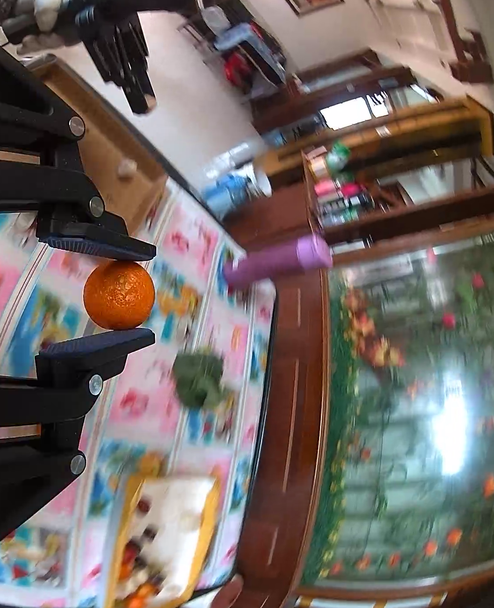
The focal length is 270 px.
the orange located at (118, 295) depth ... 10.1 centimetres.
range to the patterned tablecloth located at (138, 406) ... 33.6 centimetres.
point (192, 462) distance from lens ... 39.8 centimetres.
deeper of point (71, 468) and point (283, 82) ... Point (283, 82).
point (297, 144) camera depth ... 209.3 centimetres.
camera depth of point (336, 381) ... 122.6 centimetres.
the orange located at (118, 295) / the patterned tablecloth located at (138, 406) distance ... 29.4 centimetres.
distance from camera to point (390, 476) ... 90.2 centimetres.
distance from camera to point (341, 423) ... 113.1 centimetres.
